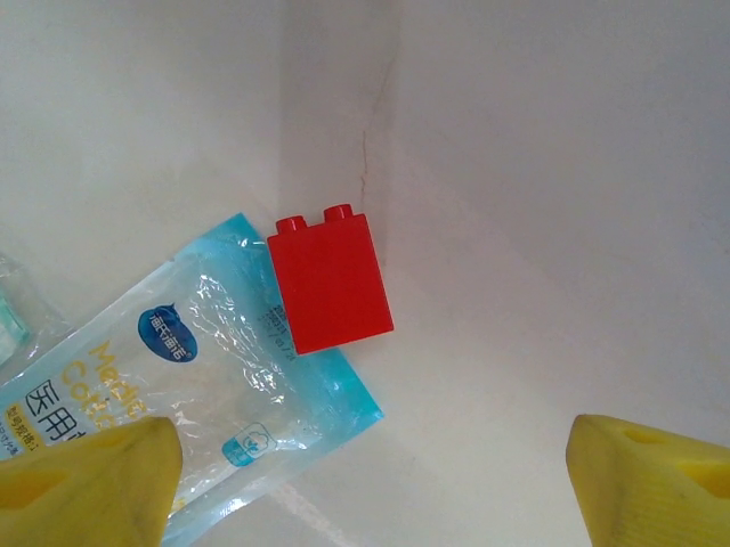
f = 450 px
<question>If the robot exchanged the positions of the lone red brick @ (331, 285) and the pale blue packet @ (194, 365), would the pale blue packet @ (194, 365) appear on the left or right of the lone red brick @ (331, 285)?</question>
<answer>Right.</answer>
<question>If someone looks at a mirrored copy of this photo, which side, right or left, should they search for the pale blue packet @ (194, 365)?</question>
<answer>Right.</answer>
